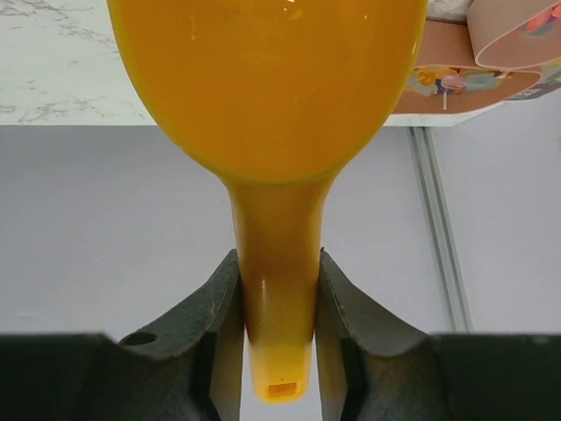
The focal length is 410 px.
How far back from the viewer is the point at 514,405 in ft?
0.100

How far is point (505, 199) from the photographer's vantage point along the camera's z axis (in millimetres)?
605

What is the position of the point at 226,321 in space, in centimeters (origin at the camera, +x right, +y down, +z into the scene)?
(-1.1, 2.2, 8.0)

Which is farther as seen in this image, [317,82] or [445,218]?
[445,218]

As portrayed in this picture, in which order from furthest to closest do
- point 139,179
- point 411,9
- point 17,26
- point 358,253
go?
point 358,253
point 139,179
point 17,26
point 411,9

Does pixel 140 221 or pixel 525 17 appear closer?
pixel 525 17

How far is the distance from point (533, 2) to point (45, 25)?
310 millimetres

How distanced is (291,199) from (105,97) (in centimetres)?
33.0

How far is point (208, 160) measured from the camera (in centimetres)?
8.6

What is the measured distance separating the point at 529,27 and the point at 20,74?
39.9 centimetres

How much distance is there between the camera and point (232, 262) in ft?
0.393

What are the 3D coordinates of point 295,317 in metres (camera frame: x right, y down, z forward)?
(0.004, 0.031, 0.118)

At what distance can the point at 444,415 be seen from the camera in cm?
3.1

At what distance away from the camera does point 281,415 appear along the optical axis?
528 mm

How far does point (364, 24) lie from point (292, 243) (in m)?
0.054

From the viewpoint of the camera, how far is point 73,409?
0.101 feet

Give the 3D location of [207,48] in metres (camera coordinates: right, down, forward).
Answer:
(-0.014, -0.030, 0.075)

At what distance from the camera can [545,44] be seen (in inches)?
12.90

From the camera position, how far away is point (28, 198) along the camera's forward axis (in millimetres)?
452

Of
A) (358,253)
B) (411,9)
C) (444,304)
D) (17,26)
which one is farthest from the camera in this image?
(444,304)

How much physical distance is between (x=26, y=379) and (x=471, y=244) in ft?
2.347

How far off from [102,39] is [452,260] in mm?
622

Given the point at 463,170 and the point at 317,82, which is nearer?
the point at 317,82
